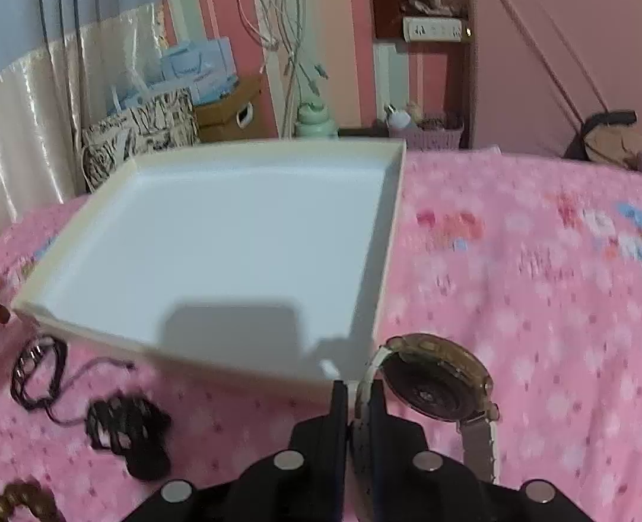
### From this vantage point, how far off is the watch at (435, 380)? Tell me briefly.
Close to 10.2 centimetres.

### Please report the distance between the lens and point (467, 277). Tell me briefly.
Somewhere near 23.7 centimetres.

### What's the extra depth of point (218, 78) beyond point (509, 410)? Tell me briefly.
64.3 centimetres.

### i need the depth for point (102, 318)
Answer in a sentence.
It's about 26.5 centimetres away.

